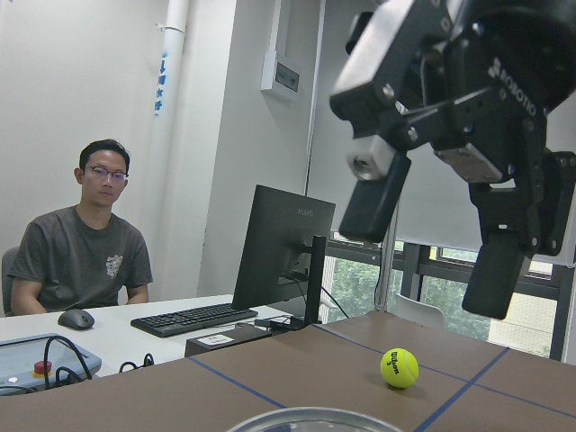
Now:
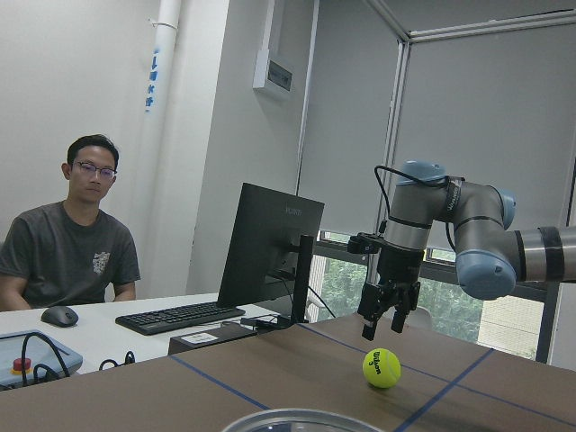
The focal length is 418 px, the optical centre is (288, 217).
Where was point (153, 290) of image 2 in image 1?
[165, 292]
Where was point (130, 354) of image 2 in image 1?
[148, 356]
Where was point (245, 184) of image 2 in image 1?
[258, 186]
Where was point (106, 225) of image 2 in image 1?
[119, 228]
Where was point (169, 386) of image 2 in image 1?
[190, 387]
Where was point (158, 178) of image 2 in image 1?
[168, 181]
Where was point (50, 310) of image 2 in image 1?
[67, 314]
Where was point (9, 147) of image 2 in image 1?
[22, 152]
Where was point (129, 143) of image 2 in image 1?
[139, 147]
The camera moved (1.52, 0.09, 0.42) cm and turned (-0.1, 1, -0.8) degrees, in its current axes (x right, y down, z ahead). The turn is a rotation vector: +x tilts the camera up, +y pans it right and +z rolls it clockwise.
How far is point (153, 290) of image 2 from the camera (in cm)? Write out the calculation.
In image 1: (165, 292)
Lens distortion: small
Corrected for the turn = (165, 292) rotated by (0.1, -1, 0.8) degrees = (156, 290)
Shift in x = 156 - 153 = 3 px, too small to triangulate
Estimated depth ≈ 246.5 cm
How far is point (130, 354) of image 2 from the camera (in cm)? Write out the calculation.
In image 1: (148, 356)
Lens distortion: small
Corrected for the turn = (148, 356) rotated by (0.1, -1, 0.8) degrees = (138, 354)
Shift in x = 138 - 130 = 8 px, too small to triangulate
Estimated depth ≈ 78.6 cm
